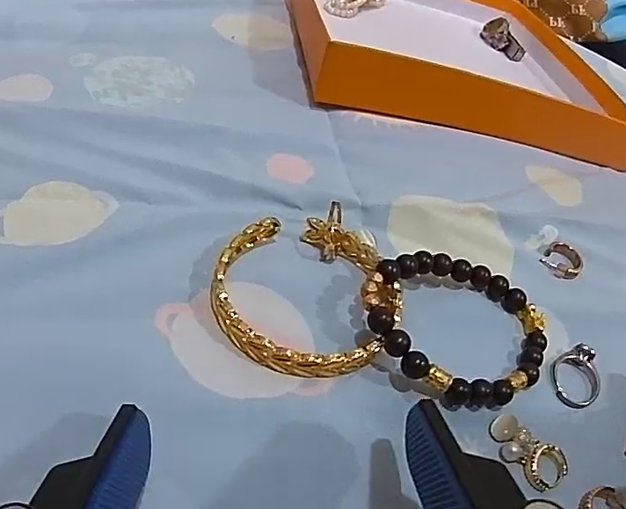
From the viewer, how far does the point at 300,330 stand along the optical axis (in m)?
0.160

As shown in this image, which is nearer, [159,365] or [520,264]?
[159,365]

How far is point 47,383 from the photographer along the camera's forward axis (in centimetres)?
12.8

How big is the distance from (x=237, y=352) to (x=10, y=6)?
271 mm

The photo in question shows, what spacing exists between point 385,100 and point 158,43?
0.122 m

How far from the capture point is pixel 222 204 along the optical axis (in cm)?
18.9

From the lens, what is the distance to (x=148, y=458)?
0.366 feet

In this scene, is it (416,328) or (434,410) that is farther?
(416,328)

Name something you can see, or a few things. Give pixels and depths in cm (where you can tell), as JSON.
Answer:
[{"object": "gold hoop earring", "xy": [562, 258]}, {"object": "gold bangle", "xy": [265, 304]}, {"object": "orange tray", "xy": [485, 106], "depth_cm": 25.5}, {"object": "dark ring", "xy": [505, 35]}, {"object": "silver ring", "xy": [576, 373]}, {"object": "black bead bracelet", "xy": [450, 328]}]

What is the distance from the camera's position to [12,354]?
0.130m

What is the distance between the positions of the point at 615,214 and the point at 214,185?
206 mm

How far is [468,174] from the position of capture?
240 millimetres

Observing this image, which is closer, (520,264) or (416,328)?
(416,328)

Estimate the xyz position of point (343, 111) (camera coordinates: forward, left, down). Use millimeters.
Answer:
(252, -15, -68)

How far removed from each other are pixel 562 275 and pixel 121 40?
0.242 meters

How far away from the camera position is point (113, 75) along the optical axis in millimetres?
234

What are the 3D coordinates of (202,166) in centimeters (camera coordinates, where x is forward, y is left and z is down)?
(20.1, 4.2, -3.4)

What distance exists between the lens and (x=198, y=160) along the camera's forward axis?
20.3cm
